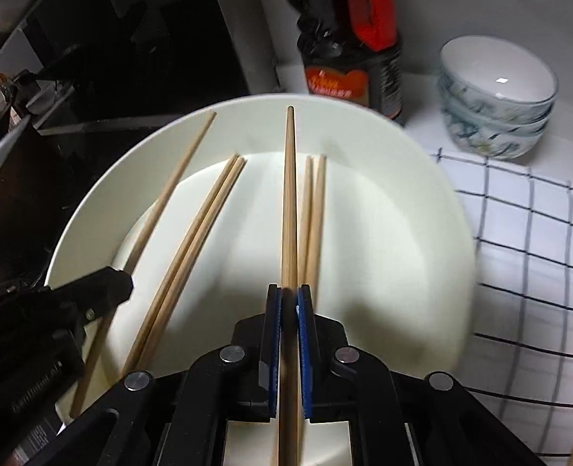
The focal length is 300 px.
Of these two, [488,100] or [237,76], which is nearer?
[488,100]

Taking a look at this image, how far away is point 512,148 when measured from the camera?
0.203 metres

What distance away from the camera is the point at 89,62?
361 mm

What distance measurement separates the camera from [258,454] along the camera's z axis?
0.144 metres

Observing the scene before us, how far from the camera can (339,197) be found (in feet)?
0.766

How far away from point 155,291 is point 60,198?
167 millimetres

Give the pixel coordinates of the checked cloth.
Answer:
[554,260]

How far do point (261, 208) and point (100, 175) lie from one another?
12.25 inches

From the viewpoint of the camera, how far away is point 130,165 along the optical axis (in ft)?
0.804

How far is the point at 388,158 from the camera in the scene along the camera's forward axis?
202 millimetres

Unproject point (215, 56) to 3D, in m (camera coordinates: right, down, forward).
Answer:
(-0.081, -0.200, 0.293)

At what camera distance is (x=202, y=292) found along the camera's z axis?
214mm

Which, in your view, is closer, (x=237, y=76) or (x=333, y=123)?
(x=333, y=123)

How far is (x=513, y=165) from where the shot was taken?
21.9 cm

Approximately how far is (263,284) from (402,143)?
13.5cm

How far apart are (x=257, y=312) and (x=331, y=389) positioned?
0.131 meters

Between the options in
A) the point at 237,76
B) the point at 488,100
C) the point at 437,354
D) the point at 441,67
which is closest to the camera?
the point at 437,354

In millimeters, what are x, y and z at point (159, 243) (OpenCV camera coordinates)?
(-111, 9, 249)
